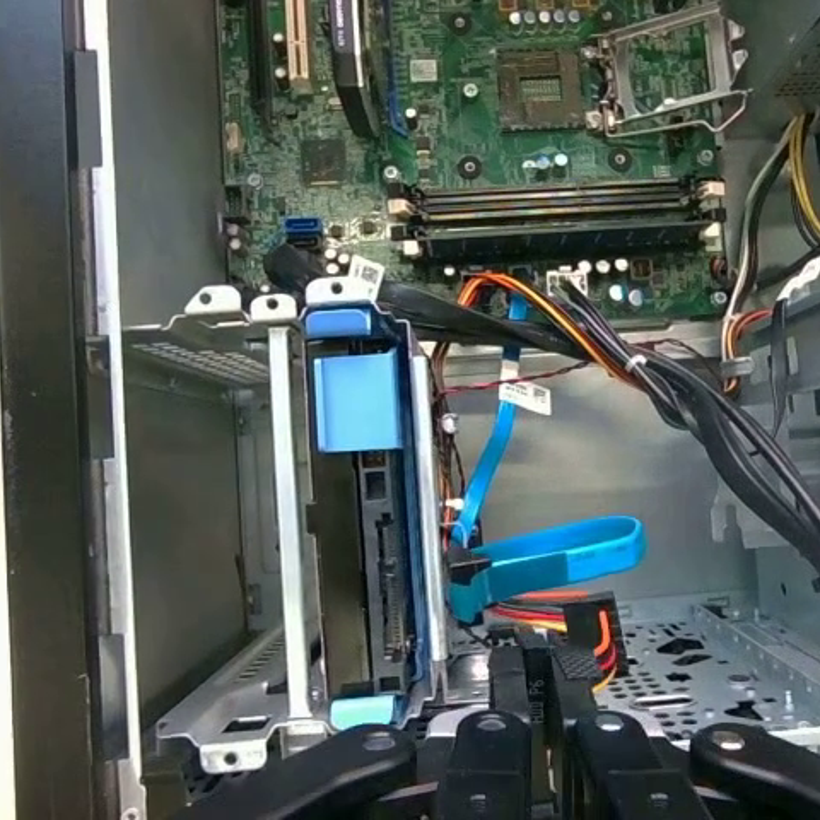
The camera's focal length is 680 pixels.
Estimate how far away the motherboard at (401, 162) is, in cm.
33.6
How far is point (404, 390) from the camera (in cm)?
19.6
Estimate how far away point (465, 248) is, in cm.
31.2
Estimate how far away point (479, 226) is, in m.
0.323
